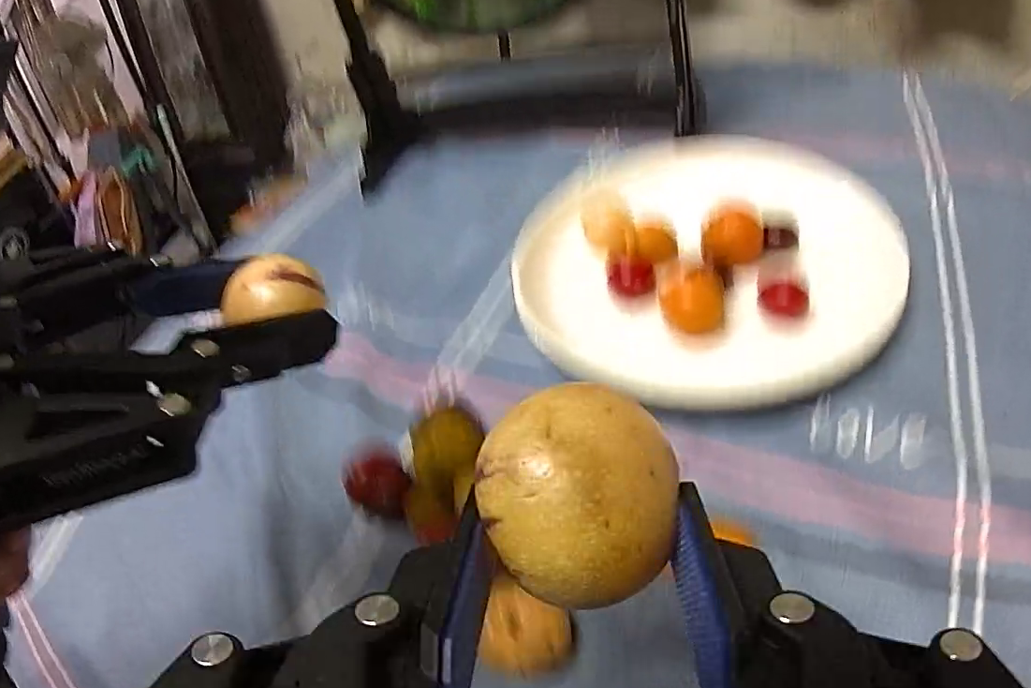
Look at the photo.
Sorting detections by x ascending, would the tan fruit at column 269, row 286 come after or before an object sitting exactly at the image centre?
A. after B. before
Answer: B. before
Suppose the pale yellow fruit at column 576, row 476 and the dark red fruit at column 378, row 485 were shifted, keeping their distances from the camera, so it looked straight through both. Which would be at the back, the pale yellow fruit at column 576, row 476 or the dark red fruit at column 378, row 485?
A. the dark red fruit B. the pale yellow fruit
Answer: A. the dark red fruit
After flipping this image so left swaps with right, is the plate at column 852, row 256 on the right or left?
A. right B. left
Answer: B. left
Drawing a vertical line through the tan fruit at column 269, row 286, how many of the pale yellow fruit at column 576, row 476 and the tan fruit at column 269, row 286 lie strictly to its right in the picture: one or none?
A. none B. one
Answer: B. one
